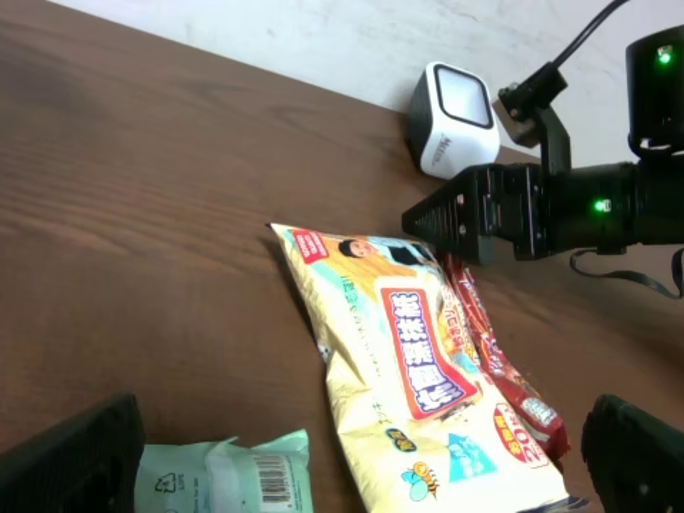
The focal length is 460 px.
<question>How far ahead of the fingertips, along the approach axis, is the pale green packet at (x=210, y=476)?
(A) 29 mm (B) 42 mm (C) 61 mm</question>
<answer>C</answer>
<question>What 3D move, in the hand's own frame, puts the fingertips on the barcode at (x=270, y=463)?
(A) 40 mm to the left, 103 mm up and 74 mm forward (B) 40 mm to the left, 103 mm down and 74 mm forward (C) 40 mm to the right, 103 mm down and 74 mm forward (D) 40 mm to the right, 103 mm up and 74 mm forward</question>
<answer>B</answer>
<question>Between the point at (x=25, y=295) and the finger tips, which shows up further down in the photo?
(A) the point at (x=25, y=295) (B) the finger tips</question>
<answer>B</answer>
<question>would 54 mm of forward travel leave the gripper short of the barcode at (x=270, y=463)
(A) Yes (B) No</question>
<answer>A</answer>
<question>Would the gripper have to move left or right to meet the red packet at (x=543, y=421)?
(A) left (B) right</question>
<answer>B</answer>
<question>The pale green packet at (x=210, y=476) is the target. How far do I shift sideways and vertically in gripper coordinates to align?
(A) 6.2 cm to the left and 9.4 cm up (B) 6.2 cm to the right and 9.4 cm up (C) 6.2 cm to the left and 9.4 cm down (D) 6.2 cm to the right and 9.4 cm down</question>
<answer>C</answer>
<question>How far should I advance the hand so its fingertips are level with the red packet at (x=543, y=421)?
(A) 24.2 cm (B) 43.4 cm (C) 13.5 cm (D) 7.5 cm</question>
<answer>C</answer>
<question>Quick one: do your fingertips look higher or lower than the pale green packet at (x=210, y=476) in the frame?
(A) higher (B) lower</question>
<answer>A</answer>
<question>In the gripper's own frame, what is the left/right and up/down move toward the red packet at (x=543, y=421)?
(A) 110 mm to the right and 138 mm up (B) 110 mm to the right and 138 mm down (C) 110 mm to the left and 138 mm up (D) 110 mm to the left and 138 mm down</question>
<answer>B</answer>
